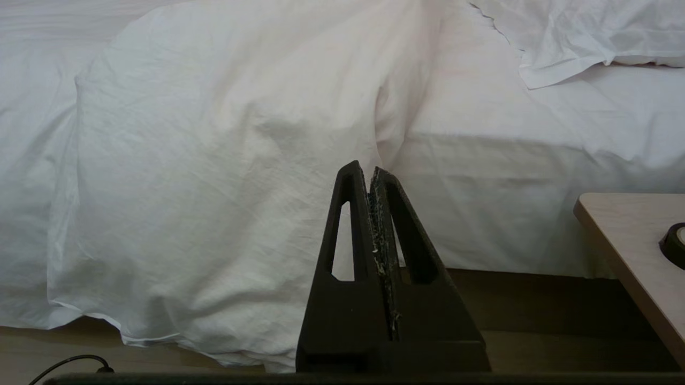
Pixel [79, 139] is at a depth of 0.402m.
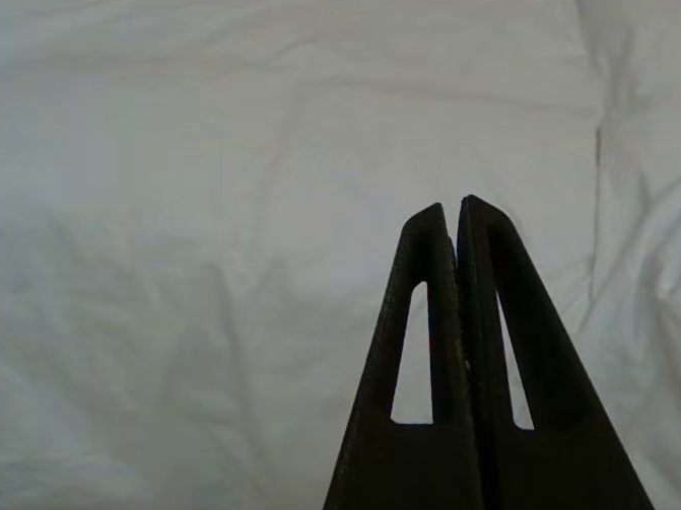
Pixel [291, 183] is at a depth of 0.576m.
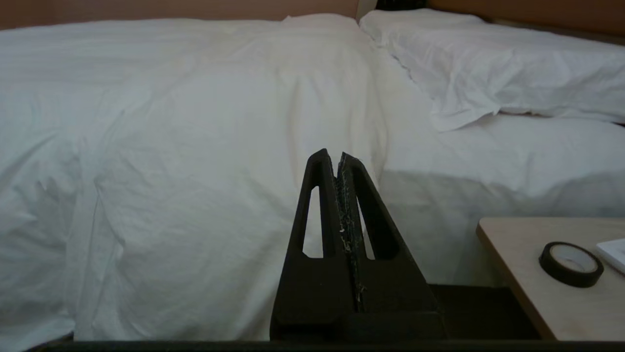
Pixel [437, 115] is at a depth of 0.557m.
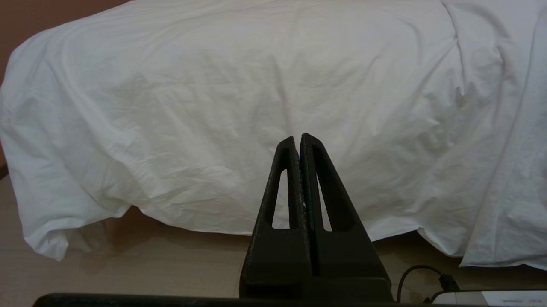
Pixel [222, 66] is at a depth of 0.522m.
